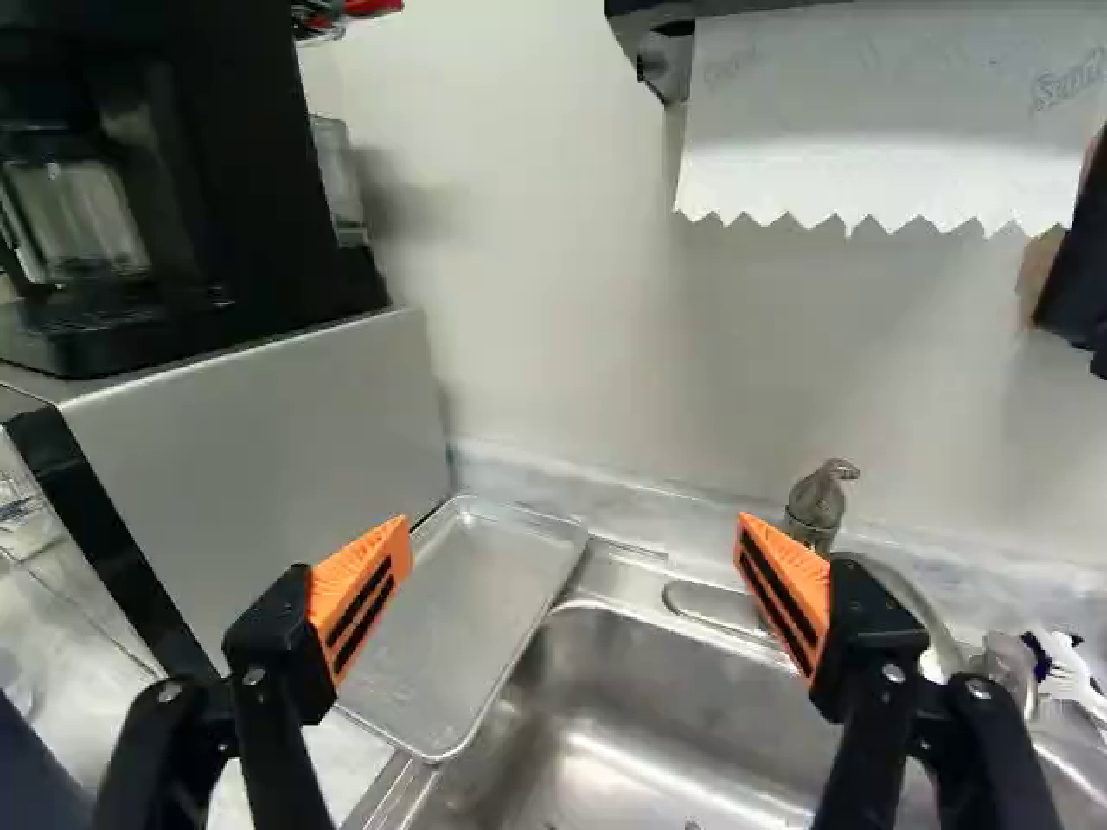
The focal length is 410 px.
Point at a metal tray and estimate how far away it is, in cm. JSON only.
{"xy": [493, 562], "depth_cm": 56.7}
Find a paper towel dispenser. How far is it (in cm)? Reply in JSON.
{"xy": [654, 30], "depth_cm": 23.0}
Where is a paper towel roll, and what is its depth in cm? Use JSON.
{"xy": [947, 113], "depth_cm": 19.7}
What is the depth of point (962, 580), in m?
0.444
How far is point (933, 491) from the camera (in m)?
0.447
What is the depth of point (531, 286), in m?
0.526
